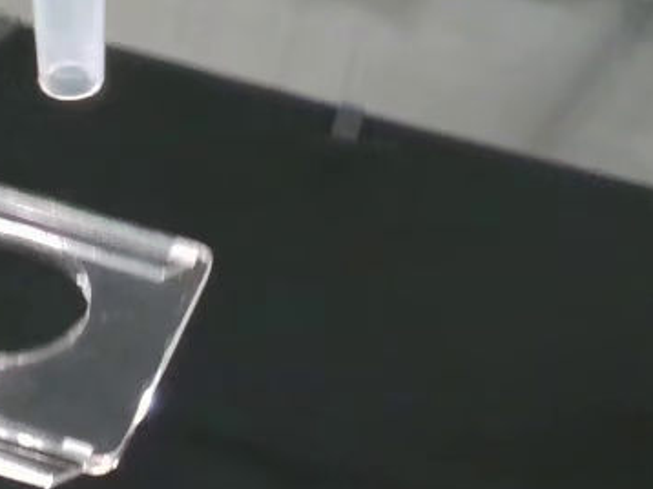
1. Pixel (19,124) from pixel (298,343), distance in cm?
23.5 cm
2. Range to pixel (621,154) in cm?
122.4 cm
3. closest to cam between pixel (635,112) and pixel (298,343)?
pixel (298,343)
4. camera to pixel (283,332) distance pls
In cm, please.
55.3 cm
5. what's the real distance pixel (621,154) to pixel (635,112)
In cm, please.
5.2 cm
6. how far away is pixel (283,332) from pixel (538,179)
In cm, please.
26.2 cm
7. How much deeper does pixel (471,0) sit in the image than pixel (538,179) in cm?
39.4 cm
